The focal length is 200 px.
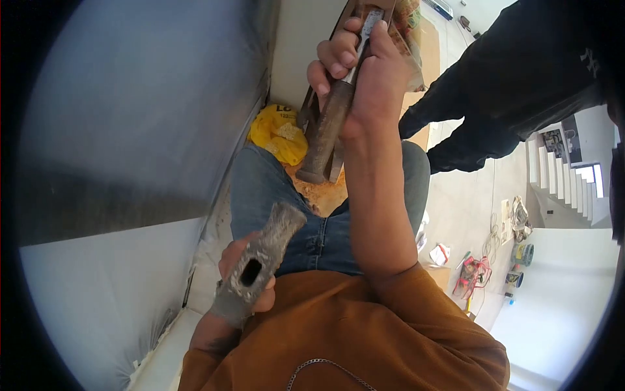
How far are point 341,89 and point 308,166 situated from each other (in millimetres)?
72

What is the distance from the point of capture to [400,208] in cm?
22.5

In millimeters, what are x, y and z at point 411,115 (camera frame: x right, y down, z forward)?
(433, -376, 838)

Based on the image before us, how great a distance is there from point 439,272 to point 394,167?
110.5 centimetres

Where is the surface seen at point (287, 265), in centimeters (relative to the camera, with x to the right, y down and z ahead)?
(-6.8, 14.9, 39.4)

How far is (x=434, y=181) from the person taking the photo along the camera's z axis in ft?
4.185

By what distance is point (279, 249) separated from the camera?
118mm

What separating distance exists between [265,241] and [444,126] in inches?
66.99

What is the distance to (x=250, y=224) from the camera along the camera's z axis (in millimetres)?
453

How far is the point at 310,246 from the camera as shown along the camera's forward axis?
0.429 meters

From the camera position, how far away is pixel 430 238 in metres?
1.252

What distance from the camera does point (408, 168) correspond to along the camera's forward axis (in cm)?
45.1

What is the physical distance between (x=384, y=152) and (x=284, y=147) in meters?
0.891

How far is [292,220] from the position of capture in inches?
4.97

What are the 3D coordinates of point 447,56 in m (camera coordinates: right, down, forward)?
(1.398, -1.521, 1.476)

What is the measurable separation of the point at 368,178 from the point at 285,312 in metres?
0.211

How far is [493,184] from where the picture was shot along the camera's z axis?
62.39 inches
